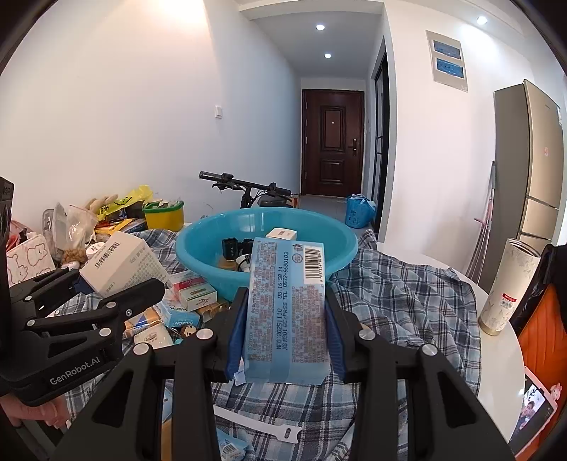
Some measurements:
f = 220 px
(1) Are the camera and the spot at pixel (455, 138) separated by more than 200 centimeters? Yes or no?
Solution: no
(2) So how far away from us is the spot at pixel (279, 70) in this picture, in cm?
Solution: The distance between the lens and the spot at pixel (279, 70) is 231.7 centimeters.
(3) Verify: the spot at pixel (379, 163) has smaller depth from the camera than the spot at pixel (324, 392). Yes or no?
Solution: no
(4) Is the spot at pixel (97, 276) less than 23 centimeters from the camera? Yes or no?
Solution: yes
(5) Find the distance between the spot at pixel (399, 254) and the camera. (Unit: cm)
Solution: The spot at pixel (399, 254) lies at roughly 52.7 centimeters from the camera.
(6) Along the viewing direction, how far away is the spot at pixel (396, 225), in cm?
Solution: From the lens, the spot at pixel (396, 225) is about 153.9 centimeters away.
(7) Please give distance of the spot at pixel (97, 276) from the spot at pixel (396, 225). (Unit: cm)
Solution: From the spot at pixel (97, 276) to the spot at pixel (396, 225) it is 175.8 centimeters.
